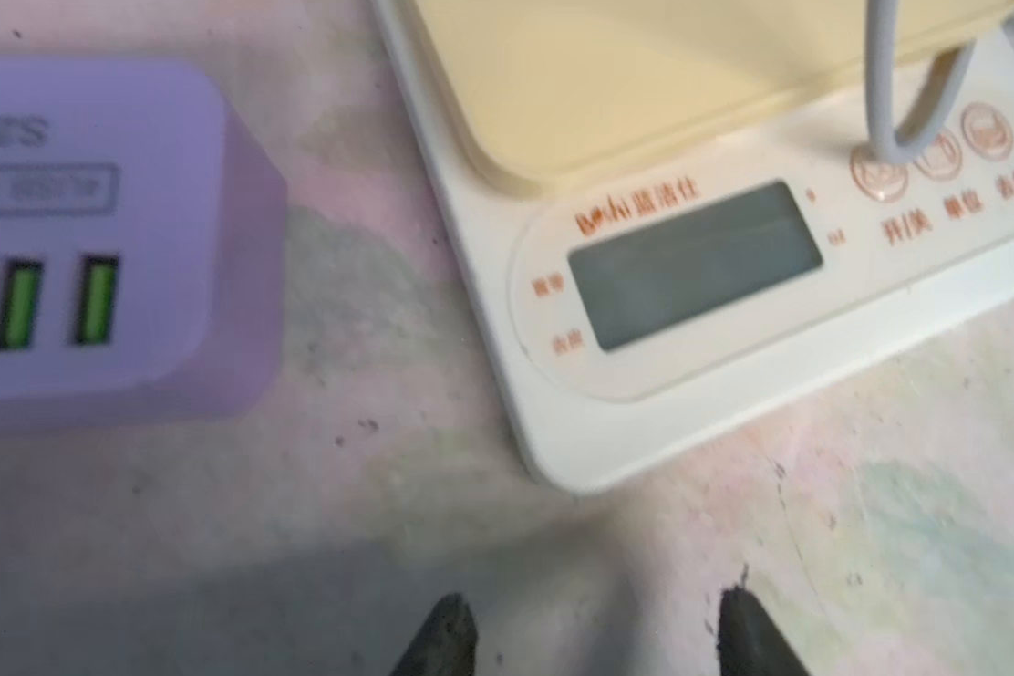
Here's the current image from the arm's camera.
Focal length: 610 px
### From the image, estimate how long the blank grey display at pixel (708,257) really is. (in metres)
0.044 m.

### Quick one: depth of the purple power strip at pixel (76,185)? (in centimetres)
8.7 cm.

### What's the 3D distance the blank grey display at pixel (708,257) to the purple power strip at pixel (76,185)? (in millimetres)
97 mm.

